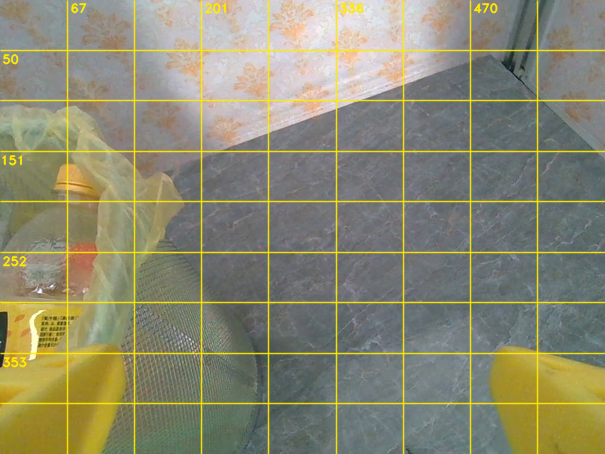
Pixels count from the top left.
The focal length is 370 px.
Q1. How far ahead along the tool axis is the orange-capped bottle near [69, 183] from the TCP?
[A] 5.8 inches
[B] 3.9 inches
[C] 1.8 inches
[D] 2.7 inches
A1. [A]

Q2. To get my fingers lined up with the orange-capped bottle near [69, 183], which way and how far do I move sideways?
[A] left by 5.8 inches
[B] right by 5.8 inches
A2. [A]

